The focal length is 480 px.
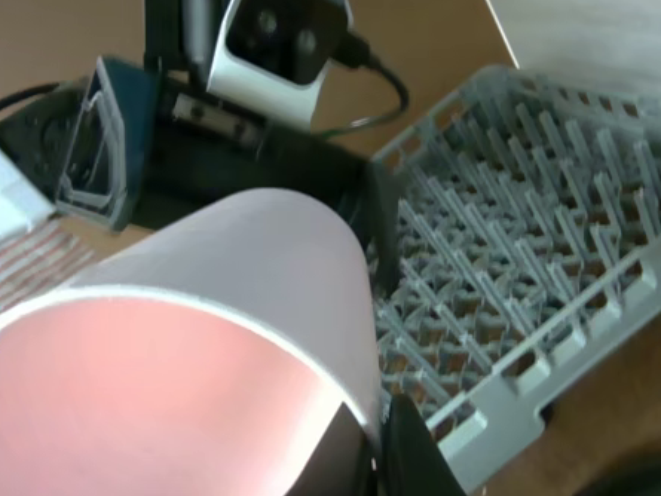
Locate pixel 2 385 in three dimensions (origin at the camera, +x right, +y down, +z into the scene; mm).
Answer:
(-59, 25, 94)

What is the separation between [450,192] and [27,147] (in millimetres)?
531

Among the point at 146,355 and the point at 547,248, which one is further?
the point at 547,248

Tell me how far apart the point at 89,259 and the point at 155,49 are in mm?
791

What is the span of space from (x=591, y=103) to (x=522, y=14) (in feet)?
0.941

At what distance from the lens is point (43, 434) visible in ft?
0.342

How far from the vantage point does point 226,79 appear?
0.730ft

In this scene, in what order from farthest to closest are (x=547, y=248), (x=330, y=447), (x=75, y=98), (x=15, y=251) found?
(x=15, y=251), (x=547, y=248), (x=75, y=98), (x=330, y=447)

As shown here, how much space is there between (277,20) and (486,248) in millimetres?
472

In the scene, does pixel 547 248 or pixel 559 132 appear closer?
pixel 547 248

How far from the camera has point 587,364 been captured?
0.405 metres

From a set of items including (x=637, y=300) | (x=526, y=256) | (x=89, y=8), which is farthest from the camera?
(x=89, y=8)

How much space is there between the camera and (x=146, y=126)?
17.3 centimetres

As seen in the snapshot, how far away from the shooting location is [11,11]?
27.47 inches

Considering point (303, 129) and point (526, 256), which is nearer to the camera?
point (303, 129)

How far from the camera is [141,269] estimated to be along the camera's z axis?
0.270 feet

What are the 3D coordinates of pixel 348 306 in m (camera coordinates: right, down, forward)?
(0.004, 0.012, 0.103)

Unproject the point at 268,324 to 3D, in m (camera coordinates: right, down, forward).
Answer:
(-0.009, 0.012, 0.075)

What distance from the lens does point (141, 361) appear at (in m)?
0.123

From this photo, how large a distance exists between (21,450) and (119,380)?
0.022 meters

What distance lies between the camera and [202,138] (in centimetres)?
22.9

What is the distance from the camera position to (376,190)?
0.742ft
